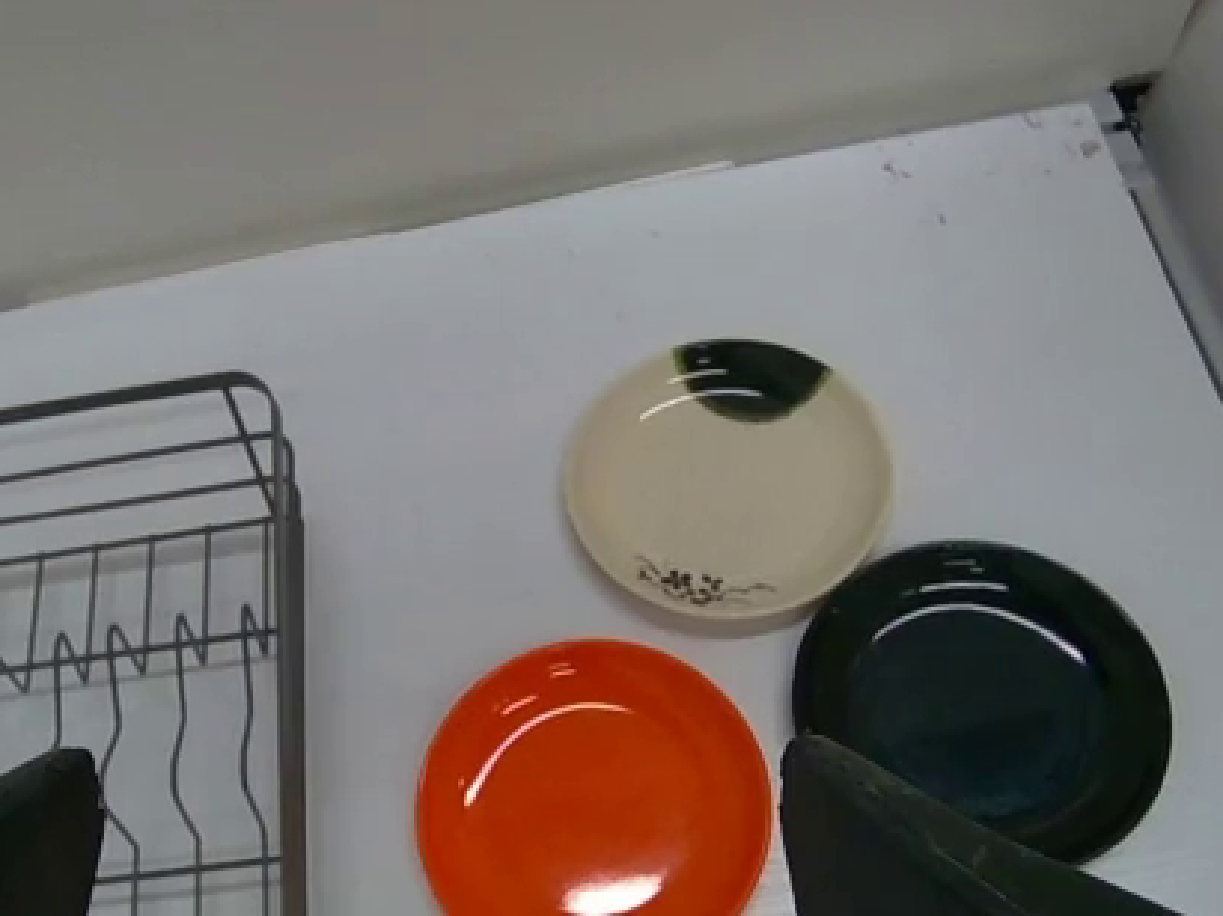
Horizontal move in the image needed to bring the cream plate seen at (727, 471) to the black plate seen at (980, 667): right.
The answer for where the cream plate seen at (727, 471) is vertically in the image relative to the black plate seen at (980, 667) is up.
